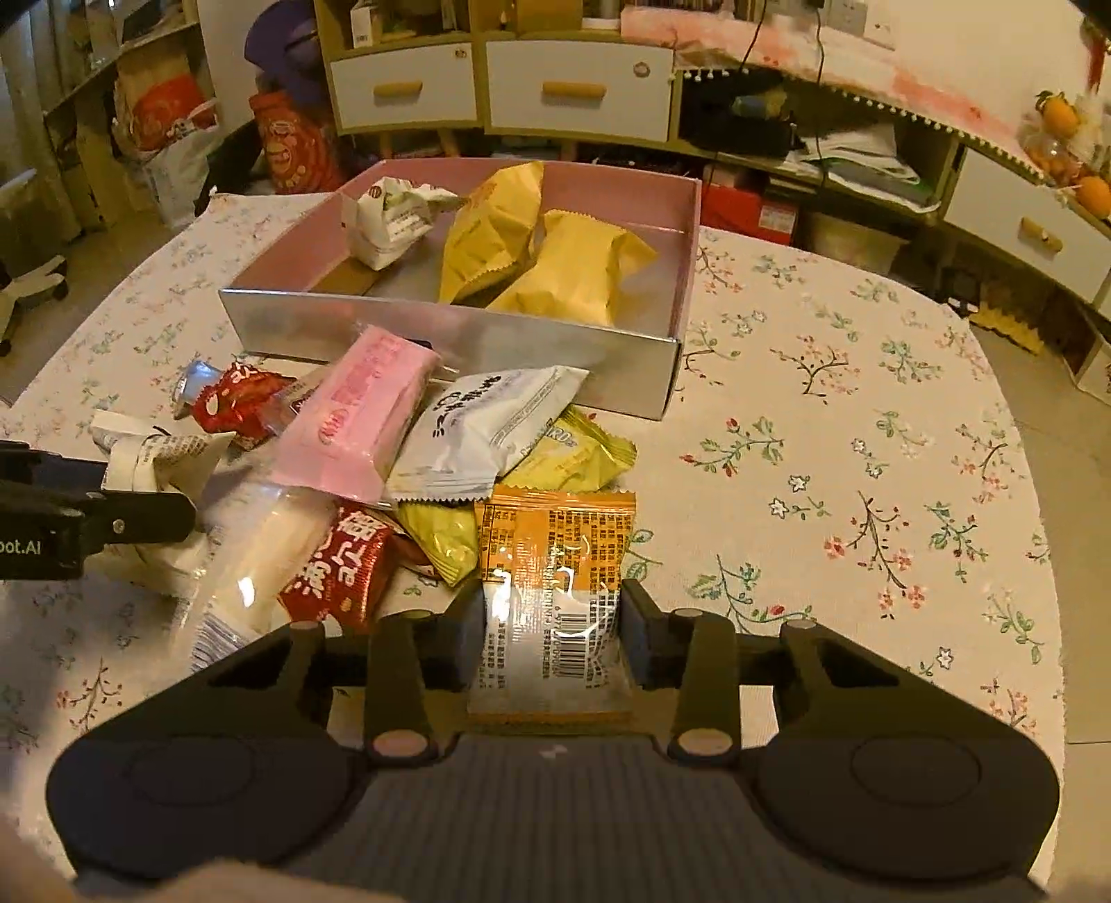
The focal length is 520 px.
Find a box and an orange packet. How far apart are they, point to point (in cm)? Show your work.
Box: pixel (279, 312), depth ≈ 23.8 cm
Orange packet: pixel (549, 550), depth ≈ 13.9 cm
Gap in the image plane ≈ 17.9 cm
Depth gap = 23.8 − 13.9 = 9.9 cm
Total distance = √(gap in the image plane² + depth gap²) = √(17.9² + 9.9²) = 20.5 cm
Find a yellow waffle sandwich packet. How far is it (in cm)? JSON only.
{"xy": [576, 456], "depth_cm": 18.6}
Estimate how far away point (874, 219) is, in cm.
80.3
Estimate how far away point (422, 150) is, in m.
1.019
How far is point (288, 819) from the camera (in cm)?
3.9
